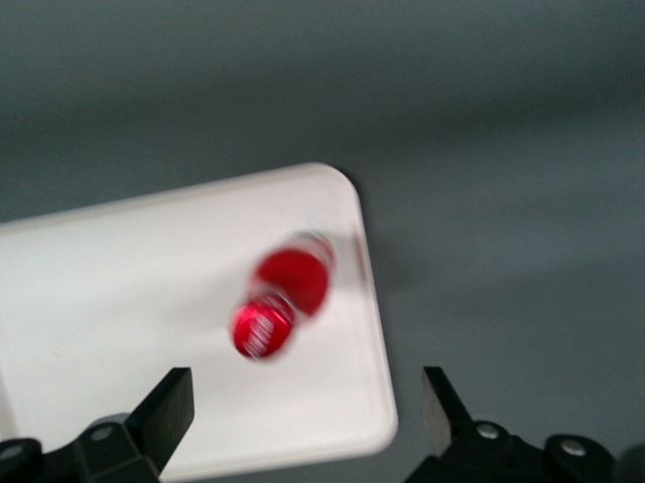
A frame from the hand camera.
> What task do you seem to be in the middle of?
Picking or placing a small item
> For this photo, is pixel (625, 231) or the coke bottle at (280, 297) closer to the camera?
the coke bottle at (280, 297)
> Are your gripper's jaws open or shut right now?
The jaws are open, with a wide gap between them.
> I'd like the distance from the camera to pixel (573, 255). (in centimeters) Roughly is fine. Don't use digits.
thirty-four centimetres
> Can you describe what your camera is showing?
A small bottle with a red cap and red label is on a white tray on a dark grey surface, with two black gripper jaws at the bottom of the view.
